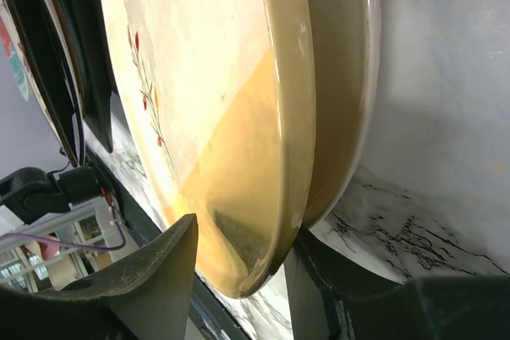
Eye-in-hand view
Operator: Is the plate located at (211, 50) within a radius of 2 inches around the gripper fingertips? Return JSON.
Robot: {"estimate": false}
